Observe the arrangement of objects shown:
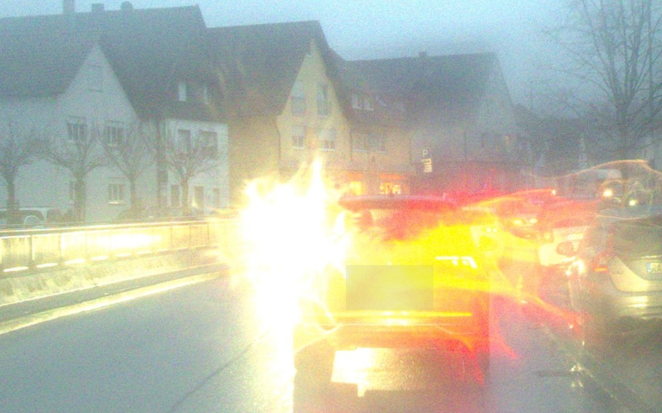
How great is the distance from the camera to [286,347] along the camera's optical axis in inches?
641

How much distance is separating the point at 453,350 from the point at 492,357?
1.20 feet

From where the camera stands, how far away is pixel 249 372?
16.7m

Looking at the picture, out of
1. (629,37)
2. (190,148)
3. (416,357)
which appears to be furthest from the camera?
(190,148)

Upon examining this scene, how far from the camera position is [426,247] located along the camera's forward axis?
16.3 metres

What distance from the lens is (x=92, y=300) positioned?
28.0m

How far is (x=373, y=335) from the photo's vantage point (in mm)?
16251

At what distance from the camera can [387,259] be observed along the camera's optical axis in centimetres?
1631

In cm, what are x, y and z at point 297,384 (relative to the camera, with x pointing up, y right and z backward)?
(-152, -29, -1613)

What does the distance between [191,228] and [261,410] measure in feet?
87.9

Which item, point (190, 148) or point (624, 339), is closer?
point (624, 339)

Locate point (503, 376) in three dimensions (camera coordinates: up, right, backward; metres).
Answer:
(-1.51, 1.53, -16.76)

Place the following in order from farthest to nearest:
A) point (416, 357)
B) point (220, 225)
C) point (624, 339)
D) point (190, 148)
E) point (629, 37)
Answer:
point (190, 148) → point (220, 225) → point (629, 37) → point (624, 339) → point (416, 357)

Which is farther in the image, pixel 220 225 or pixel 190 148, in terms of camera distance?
pixel 190 148

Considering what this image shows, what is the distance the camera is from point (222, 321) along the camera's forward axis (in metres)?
16.2

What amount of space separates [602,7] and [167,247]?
1608 centimetres

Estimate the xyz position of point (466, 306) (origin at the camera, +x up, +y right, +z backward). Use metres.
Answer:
(-0.85, 1.17, -16.23)

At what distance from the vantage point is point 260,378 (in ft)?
54.4

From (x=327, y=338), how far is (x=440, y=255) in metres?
1.21

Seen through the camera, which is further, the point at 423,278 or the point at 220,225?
the point at 220,225

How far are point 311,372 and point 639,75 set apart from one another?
961 cm

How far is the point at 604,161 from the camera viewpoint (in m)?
24.7

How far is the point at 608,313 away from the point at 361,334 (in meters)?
3.42
